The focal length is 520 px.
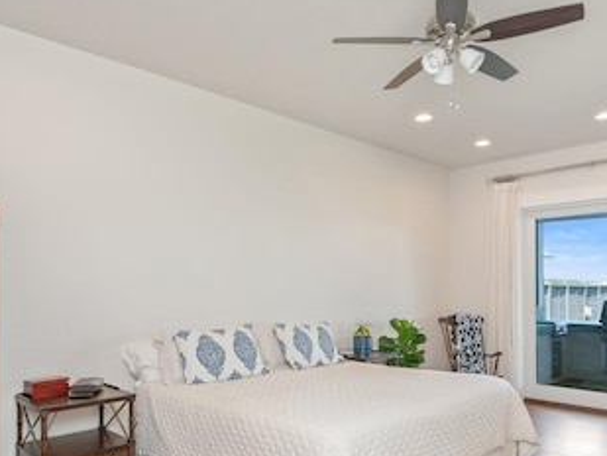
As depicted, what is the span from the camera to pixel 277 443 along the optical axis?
2.32 m

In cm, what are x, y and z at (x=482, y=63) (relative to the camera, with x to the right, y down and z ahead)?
(96, -85, 289)

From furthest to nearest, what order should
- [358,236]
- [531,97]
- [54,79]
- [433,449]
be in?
[358,236] > [531,97] > [54,79] > [433,449]

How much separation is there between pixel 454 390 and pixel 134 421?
1.98 m

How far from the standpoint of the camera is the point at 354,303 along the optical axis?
5262mm

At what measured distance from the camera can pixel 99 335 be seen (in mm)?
3384

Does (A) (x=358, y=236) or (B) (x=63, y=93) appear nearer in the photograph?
(B) (x=63, y=93)

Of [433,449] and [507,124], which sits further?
[507,124]

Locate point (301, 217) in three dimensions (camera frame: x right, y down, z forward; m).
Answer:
(-0.02, -0.07, 4.86)

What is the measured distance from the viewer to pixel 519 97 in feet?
14.2

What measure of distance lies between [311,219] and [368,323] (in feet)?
4.34

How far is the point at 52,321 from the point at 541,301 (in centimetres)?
529

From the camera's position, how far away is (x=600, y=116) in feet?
15.7

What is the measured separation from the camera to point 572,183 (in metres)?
5.73

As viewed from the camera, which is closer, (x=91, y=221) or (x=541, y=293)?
(x=91, y=221)

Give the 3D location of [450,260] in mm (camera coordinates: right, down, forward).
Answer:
(1902, 453, 6637)

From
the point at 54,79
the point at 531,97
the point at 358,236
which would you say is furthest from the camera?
the point at 358,236

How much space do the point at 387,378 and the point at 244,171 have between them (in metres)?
2.09

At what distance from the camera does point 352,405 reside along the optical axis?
264 cm

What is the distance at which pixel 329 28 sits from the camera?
3231 millimetres

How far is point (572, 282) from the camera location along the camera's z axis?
582cm

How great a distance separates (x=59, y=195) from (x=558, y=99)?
12.6 feet

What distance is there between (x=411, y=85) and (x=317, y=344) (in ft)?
7.03
